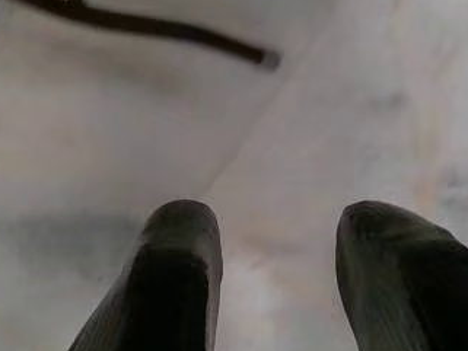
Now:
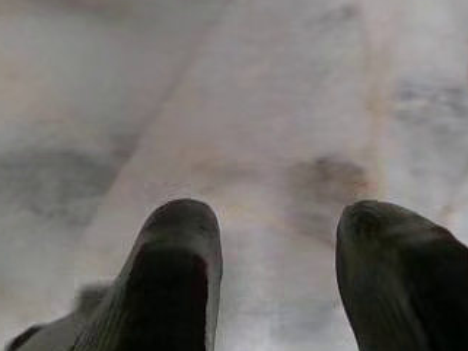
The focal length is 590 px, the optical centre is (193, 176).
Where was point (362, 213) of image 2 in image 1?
on the gripper
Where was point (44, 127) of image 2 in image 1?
[97, 193]
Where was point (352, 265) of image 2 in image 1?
on the gripper
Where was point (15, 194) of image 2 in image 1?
[64, 257]
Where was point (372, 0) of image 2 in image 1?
[420, 89]
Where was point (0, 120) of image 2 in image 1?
[55, 183]
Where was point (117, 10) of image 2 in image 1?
[174, 84]
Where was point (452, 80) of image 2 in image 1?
out of view
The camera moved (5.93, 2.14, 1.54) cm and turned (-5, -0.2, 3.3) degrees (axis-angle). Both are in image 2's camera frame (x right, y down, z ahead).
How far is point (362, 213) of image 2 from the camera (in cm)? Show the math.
In image 1: it moves with the camera, so can't triangulate
Depth by eye ≈ 9.3 cm
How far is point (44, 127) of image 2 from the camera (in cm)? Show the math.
In image 1: (97, 193)
Lens distortion: small
Corrected for the turn = (97, 193) rotated by (5, 0.2, -3.3) degrees = (99, 147)
Shift in x = 99 - 44 = 55 px
Pixels from centre = 99 - 193 = -94 px
Depth = (focal length · move right - pixels from centre · move ahead) / shift = (590 · 5.93 - (-94) · 1.54) / 55 = (3498.7 - (-144.76)) / 55 = 3643.46 / 55 = 66.2 cm
